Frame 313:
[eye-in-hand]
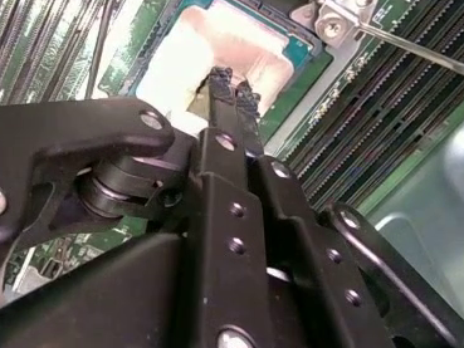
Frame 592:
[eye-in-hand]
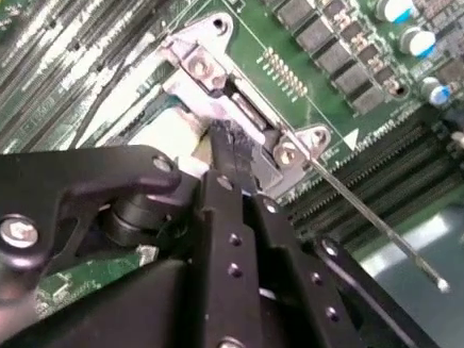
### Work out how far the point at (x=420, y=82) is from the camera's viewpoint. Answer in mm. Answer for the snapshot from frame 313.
181

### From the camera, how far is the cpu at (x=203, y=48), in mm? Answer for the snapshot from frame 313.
160

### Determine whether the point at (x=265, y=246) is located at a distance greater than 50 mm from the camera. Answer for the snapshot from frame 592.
Yes.

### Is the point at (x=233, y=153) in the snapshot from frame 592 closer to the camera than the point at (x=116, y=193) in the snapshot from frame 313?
No.

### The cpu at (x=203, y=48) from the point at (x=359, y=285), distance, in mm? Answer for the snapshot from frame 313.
96

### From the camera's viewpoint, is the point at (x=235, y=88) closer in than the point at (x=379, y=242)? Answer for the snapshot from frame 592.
Yes.

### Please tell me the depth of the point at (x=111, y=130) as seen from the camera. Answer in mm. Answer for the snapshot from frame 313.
99

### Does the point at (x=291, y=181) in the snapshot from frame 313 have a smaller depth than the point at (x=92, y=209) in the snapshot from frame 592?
No.

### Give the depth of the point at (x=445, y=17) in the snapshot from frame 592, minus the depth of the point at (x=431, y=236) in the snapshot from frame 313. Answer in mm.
-41

